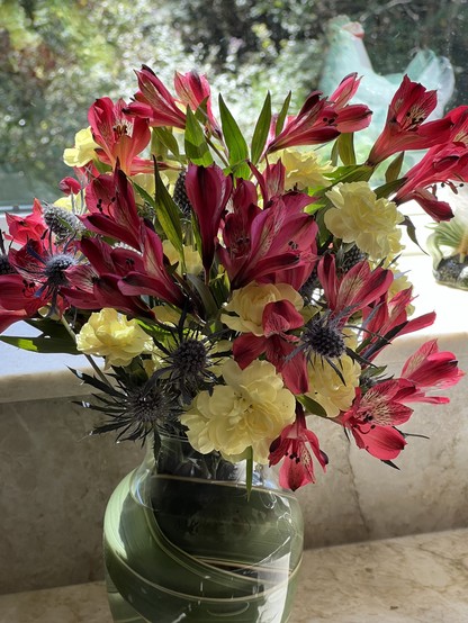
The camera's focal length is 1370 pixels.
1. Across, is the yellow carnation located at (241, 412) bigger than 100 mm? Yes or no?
No.
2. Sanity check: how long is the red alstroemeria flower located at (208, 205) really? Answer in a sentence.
Lengthwise, the red alstroemeria flower located at (208, 205) comes in at around 55 mm.
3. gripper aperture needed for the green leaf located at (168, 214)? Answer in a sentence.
The span of the green leaf located at (168, 214) from edge to edge is 12 mm.
